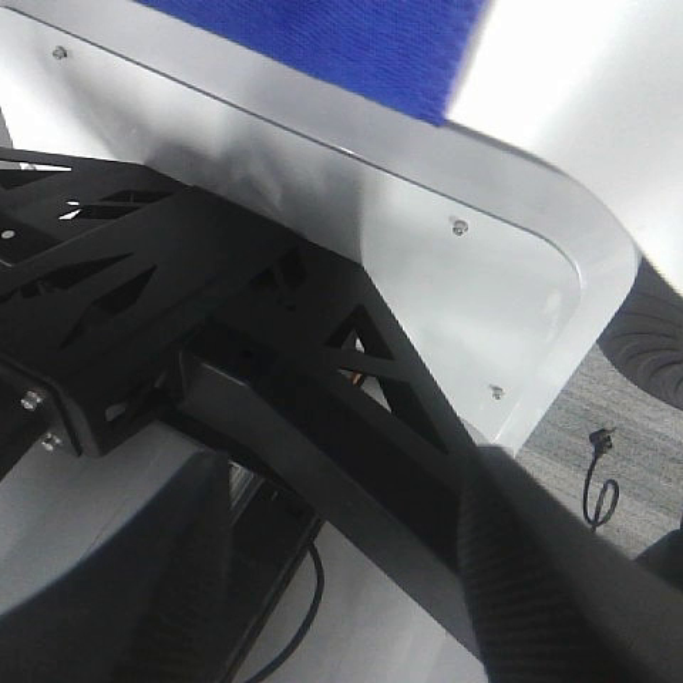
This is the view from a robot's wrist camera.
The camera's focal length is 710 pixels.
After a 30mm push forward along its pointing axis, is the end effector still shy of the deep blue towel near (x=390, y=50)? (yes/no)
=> Yes
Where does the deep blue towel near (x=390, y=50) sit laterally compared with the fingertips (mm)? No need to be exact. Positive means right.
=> +11
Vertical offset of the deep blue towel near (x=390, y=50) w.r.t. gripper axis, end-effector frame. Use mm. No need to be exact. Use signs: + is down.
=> -71
